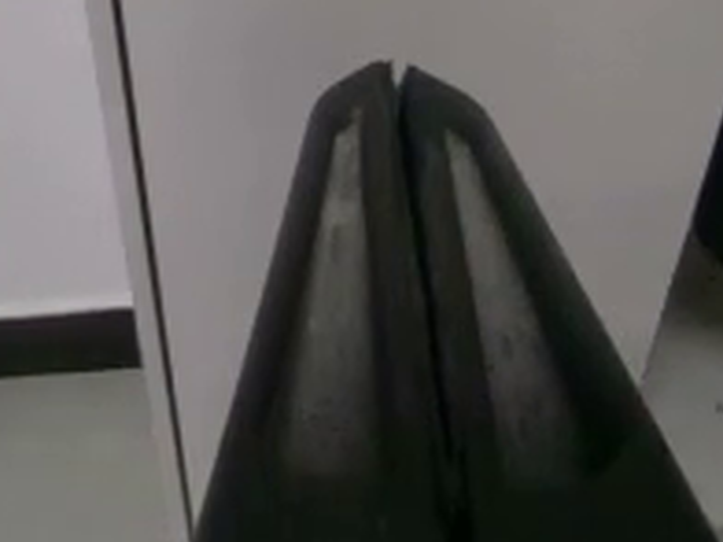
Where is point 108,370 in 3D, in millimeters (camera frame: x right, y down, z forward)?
(-183, 70, 871)

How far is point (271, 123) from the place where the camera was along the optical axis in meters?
0.396

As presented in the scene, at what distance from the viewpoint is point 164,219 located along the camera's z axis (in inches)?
16.52

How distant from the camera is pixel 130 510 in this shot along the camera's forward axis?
808mm

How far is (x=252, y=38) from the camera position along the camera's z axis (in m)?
0.367

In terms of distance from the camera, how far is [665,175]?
0.458 metres

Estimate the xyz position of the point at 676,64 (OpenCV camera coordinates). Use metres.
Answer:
(0.107, -0.071, 0.414)

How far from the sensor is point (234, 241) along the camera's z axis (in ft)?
1.428

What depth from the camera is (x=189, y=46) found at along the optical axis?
14.31 inches

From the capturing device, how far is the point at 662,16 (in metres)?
0.394

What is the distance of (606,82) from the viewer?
16.27 inches
